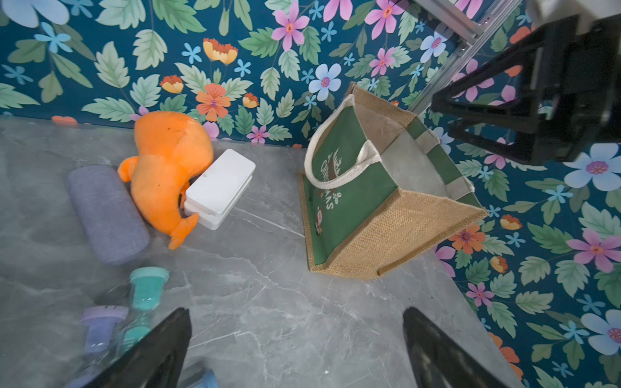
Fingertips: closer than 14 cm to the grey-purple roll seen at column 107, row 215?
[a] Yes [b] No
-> [b] No
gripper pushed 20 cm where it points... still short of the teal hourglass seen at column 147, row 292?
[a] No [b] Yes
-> [a] No
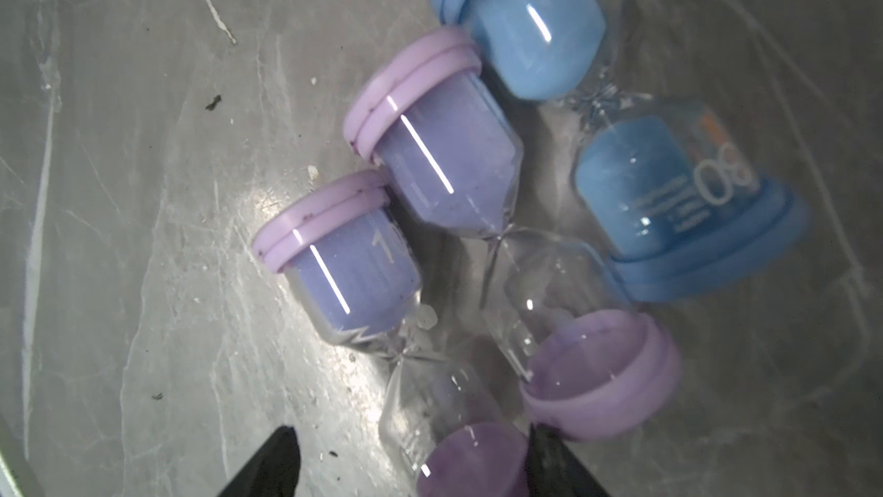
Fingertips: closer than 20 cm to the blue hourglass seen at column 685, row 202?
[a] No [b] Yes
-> [b] Yes
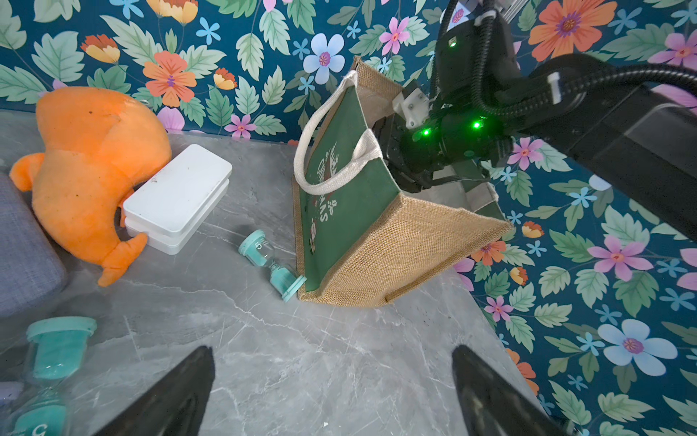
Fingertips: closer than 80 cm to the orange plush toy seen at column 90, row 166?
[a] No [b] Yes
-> [b] Yes
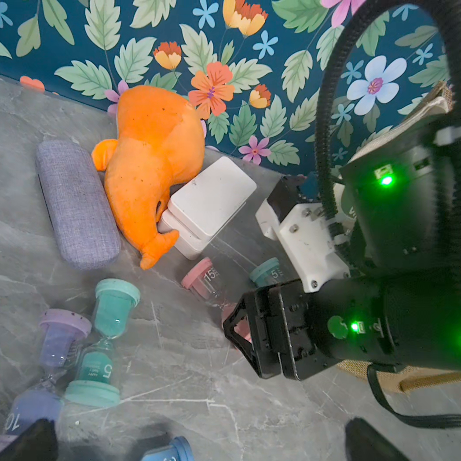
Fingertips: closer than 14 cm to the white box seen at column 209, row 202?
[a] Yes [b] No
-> [b] No
